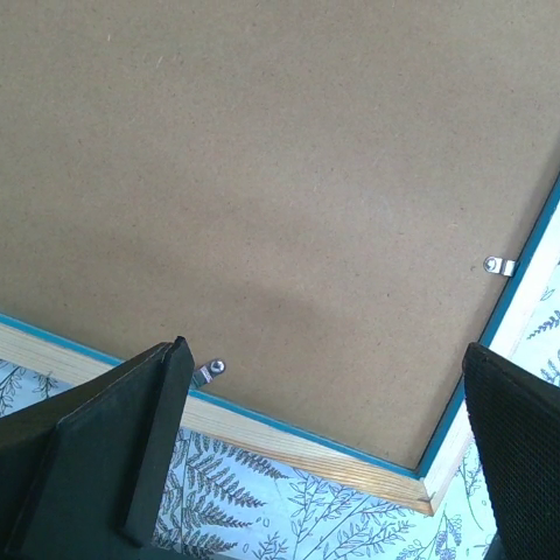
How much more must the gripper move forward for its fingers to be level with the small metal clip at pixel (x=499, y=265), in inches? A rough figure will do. 3 in
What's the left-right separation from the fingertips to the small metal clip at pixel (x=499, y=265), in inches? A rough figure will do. right: 3 in
